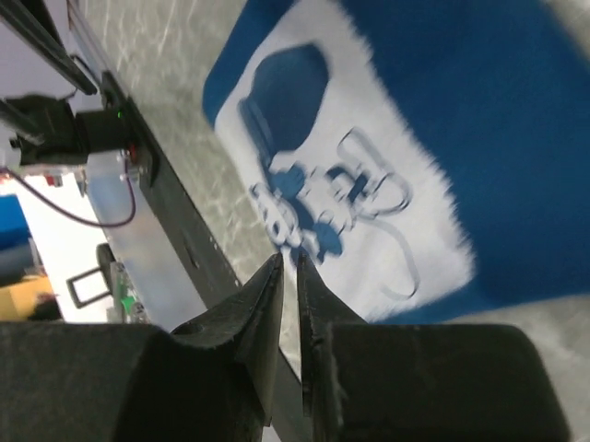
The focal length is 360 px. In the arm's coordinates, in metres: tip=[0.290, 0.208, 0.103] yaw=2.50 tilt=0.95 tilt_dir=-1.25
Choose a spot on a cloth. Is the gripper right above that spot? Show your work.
Cloth: pixel (407, 137)
Spot straight below the gripper: (399, 218)
Error right in the image ≈ -0.002 m
Error up in the image ≈ 0.042 m
Image right, in the arm's axes = (cos(yaw), sin(yaw)) = (cos(2.50), sin(2.50)) = (-0.801, 0.598)
Image up, in the arm's axes = (-sin(yaw), cos(yaw)) = (-0.598, -0.801)
Move = error right × image right + error up × image up = -0.002 × (-0.801, 0.598) + 0.042 × (-0.598, -0.801) = (-0.024, -0.035) m
Target = tip + move = (0.290, 0.208) + (-0.024, -0.035) = (0.266, 0.173) m
Distance to move = √((-0.024)² + (-0.035)²) = 0.042 m
Lined up (within 0.02 m)? 0.042 ≥ 0.02, so no
